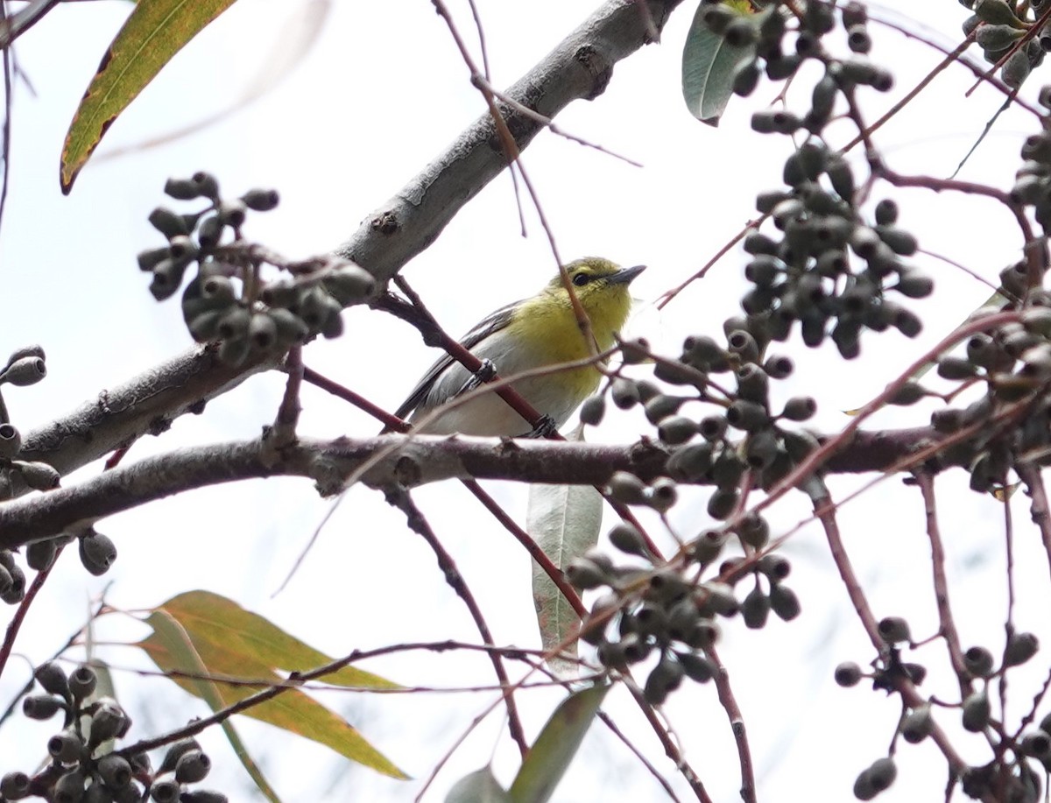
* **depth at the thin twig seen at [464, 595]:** 29.9 inches
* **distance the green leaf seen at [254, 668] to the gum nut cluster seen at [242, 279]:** 11.1 inches
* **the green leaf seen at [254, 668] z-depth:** 34.4 inches
